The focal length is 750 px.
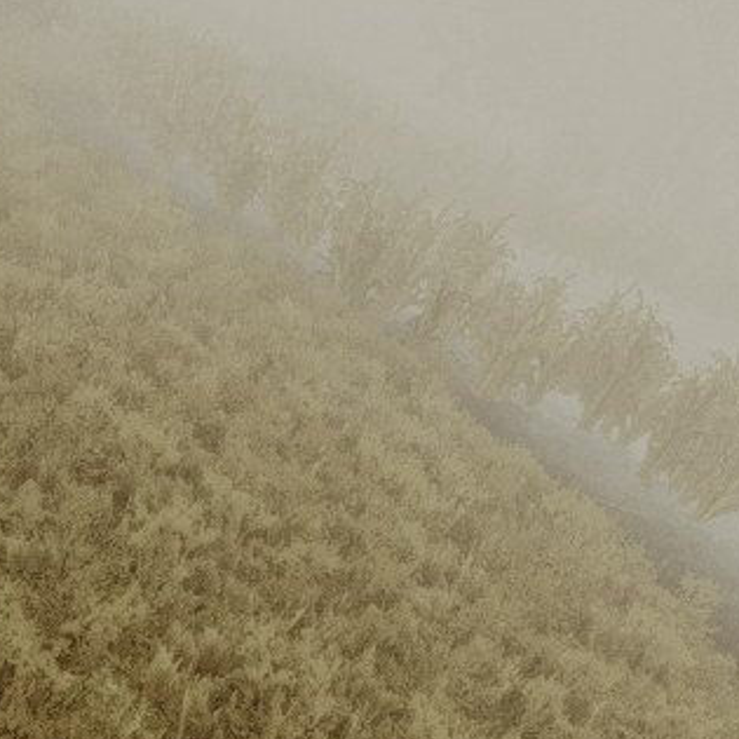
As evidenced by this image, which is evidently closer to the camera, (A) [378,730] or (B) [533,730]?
(A) [378,730]

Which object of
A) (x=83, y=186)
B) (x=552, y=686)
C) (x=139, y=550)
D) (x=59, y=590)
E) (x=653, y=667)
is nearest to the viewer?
(x=59, y=590)

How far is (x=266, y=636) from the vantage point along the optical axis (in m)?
4.33

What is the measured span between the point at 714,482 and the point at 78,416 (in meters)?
8.01

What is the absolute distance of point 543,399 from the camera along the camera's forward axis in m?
12.2

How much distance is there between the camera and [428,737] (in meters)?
4.57

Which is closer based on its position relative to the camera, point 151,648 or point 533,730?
point 151,648

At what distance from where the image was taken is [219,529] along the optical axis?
206 inches

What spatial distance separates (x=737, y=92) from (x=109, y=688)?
101 ft

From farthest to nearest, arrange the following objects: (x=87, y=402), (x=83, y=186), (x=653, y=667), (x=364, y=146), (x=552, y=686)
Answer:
(x=364, y=146)
(x=83, y=186)
(x=653, y=667)
(x=87, y=402)
(x=552, y=686)

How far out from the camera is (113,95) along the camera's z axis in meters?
16.2

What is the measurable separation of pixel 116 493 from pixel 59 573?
115cm

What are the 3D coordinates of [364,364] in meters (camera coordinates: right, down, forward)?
(-0.12, -0.02, 9.34)

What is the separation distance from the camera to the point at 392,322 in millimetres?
12421

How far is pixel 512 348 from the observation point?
10.8m

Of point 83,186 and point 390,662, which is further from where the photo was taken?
point 83,186

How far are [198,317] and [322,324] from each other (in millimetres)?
1556

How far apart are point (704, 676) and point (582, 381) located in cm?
648

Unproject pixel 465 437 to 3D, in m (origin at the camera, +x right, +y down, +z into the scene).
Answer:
(1.06, 0.84, 9.01)

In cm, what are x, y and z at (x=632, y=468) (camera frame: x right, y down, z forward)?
(361, 146, 1116)
